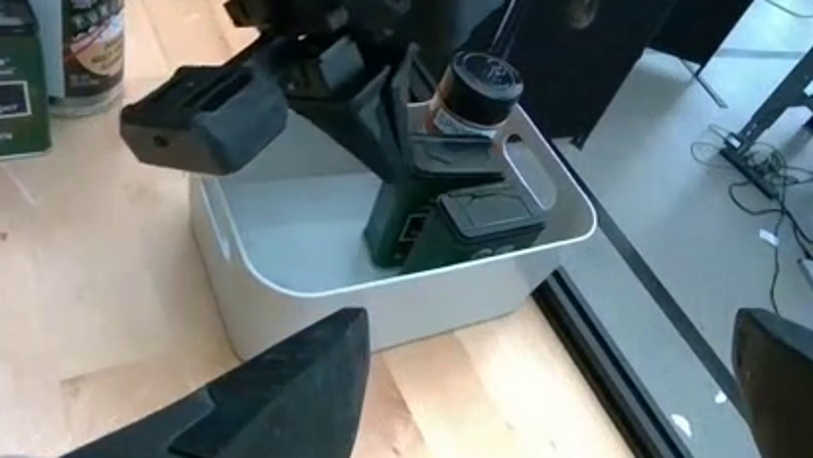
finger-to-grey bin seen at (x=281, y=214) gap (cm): 29.8
